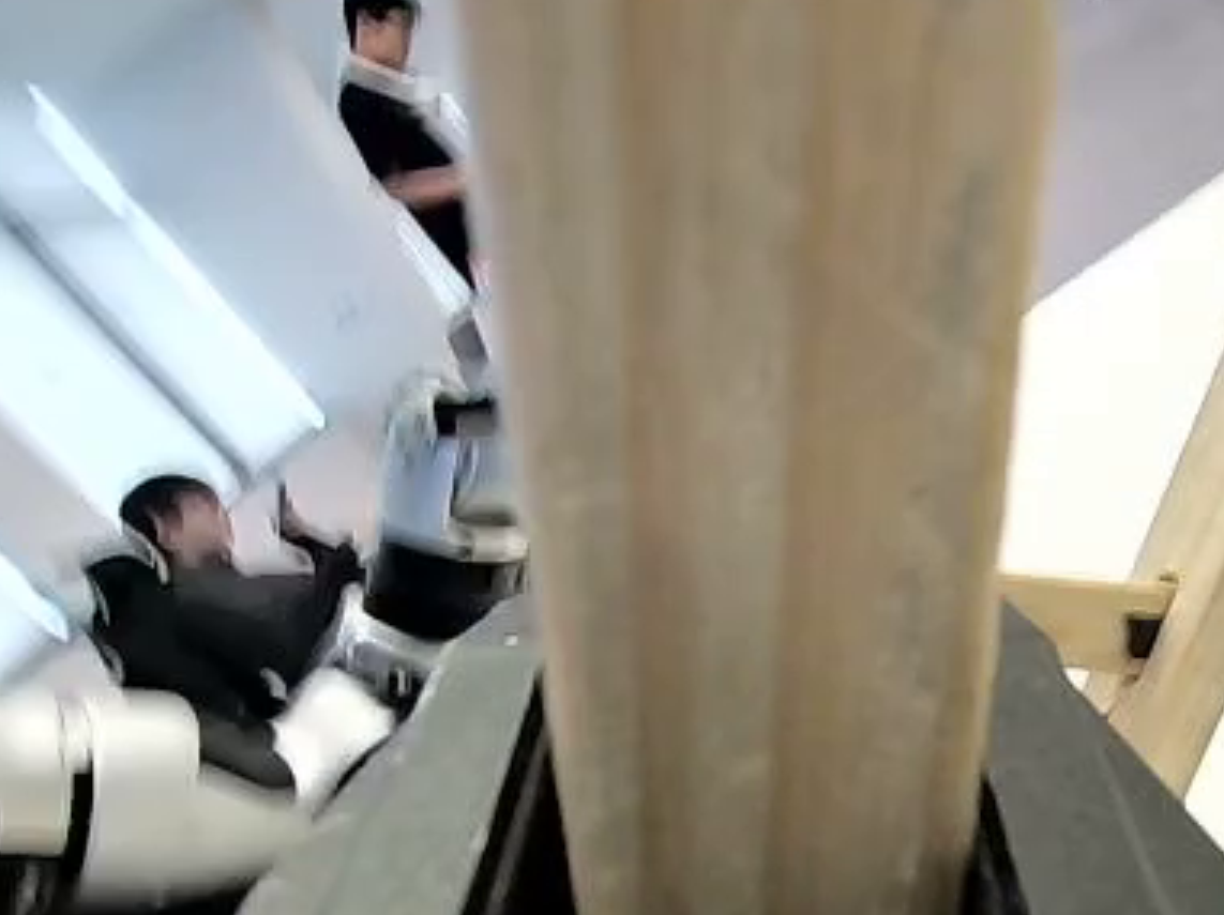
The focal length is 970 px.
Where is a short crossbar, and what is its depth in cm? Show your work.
Position in the image: (1090, 627)
Edge pixels: (1088, 668), (1090, 578)
Span in the image = √((1090 - 1088)² + (668 - 578)²) = 90 px
Real span ≈ 1.7 cm
Distance from the camera = focal length × real span / span in the image = 970 × 1.7 / 90 = 18.3 cm
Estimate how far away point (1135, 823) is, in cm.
6.0
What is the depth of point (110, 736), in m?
0.34
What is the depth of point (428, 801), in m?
0.06
